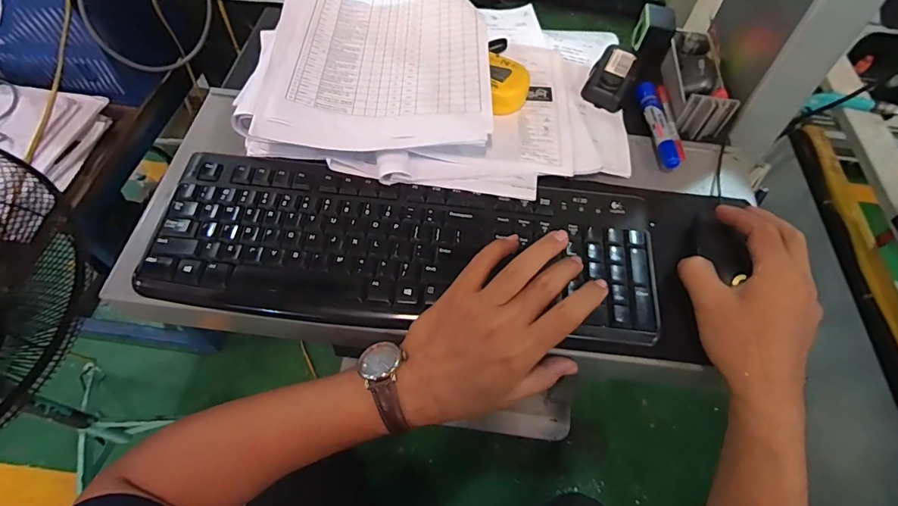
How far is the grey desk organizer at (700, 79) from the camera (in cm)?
53.0
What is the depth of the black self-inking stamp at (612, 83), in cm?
52.7
